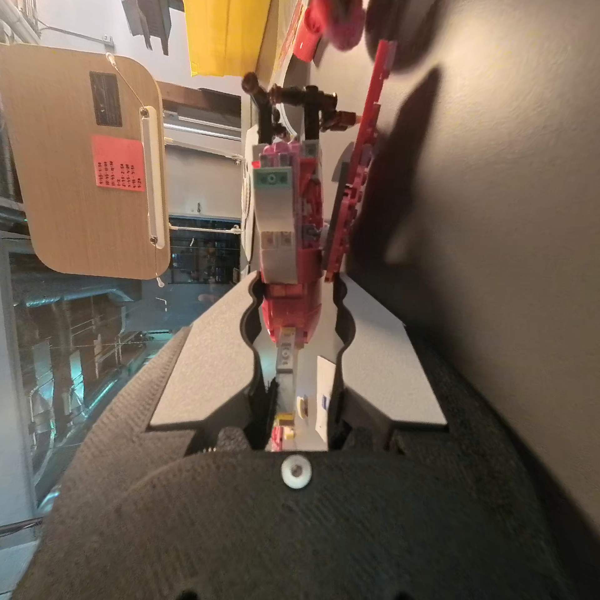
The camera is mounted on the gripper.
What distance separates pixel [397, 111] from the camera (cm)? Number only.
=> 10.7
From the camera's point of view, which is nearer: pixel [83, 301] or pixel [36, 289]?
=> pixel [36, 289]
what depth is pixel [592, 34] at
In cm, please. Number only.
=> 5.3
